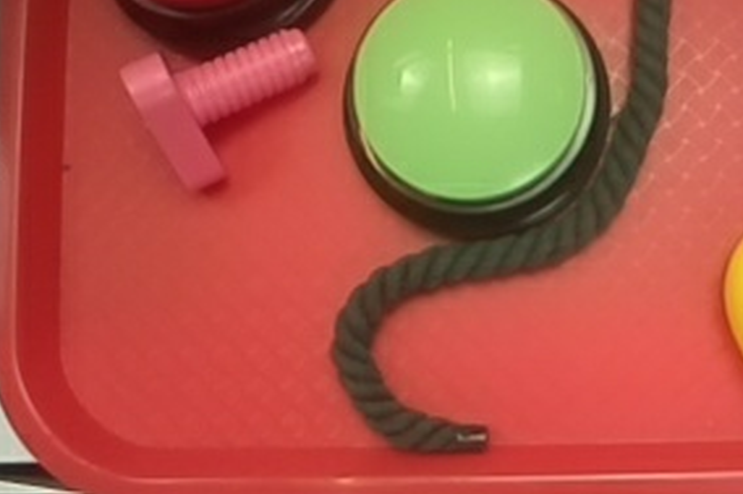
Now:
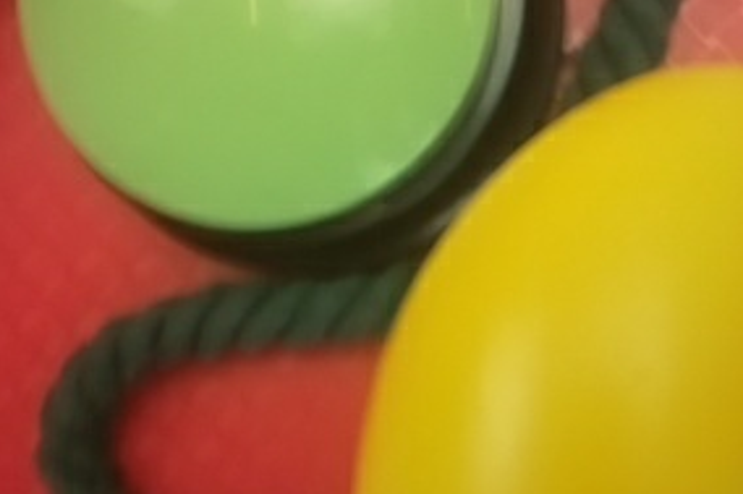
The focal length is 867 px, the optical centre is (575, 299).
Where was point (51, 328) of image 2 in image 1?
[332, 283]
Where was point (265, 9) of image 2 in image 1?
[480, 97]
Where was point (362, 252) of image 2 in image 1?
[516, 220]
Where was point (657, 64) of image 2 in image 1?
[658, 120]
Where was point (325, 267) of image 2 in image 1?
[495, 231]
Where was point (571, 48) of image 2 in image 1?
[613, 114]
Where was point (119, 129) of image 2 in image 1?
[410, 156]
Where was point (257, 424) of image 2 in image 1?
[452, 329]
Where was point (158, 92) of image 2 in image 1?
[429, 137]
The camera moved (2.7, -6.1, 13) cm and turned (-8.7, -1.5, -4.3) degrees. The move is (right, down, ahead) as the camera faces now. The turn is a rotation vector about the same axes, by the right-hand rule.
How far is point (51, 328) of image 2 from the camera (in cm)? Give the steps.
Same point in image 1: (332, 283)
Lens distortion: too large to triangulate
Estimated depth ≈ 16.0 cm
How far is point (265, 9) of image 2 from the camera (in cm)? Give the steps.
Same point in image 1: (480, 97)
Lens distortion: small
With the camera's turn undone = (480, 97) rotated by (8.7, 1.5, 4.3) degrees = (520, -53)
Shift in x = 520 - 265 = 255 px
Pixels from centre = 520 - 575 = -55 px
Depth = (focal length × move right - pixels from centre × move ahead) / shift = (867 × 2.7 - (-55) × 13) / 255 = (2340.9 - (-715)) / 255 = 3055.9 / 255 = 12.0 cm
